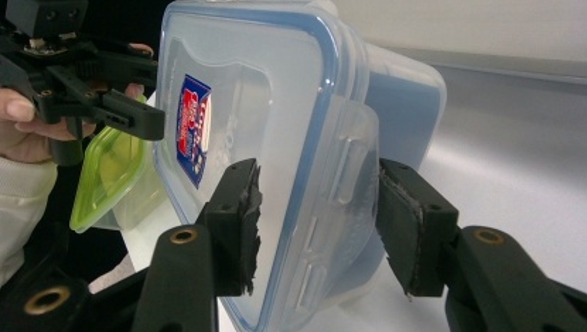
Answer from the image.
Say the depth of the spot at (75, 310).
5.2 centimeters
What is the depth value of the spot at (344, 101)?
8.1 centimeters
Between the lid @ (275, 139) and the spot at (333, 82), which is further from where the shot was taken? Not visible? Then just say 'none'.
the lid @ (275, 139)
